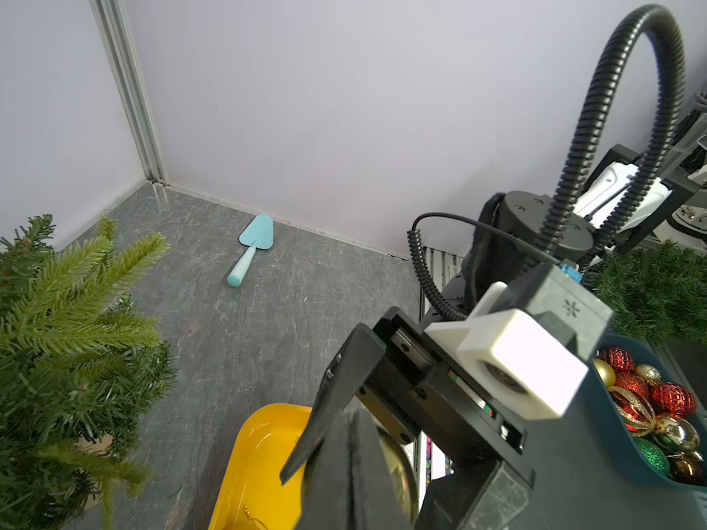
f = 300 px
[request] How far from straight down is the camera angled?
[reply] ~45°.
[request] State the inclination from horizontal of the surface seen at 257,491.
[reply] ~2°.
